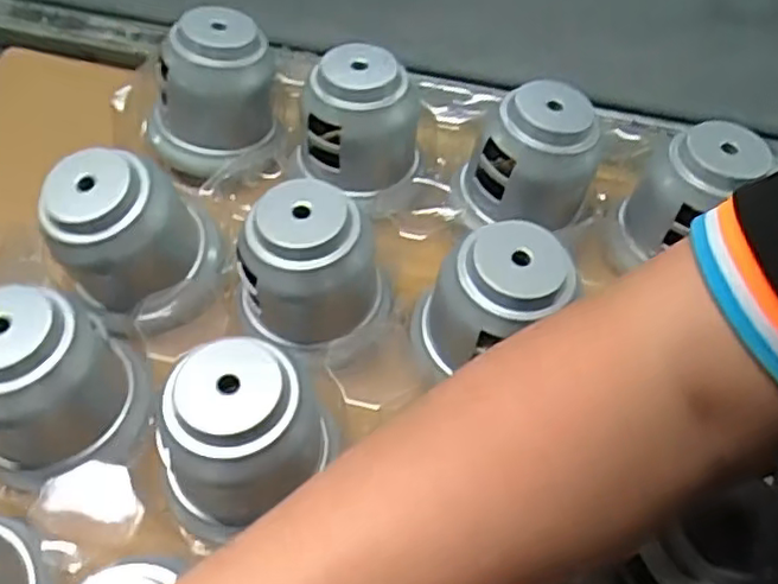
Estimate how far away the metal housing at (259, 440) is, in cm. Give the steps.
Endpoints: (169, 493), (313, 385)
True span ~ 8.3 cm
Apparent span = sqrt((313 - 169)**2 + (493 - 385)**2) = 180 px
Focal length ~ 730 px
Depth = focal length * true span / apparent span = 730 * 8.3 / 180 = 33.7 cm
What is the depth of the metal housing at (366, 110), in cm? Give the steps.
Endpoints: (356, 42), (357, 196)
True span ~ 9.4 cm
Apparent span = sqrt((357 - 356)**2 + (196 - 42)**2) = 154 px
Depth = focal length * true span / apparent span = 730 * 9.4 / 154 = 44.6 cm
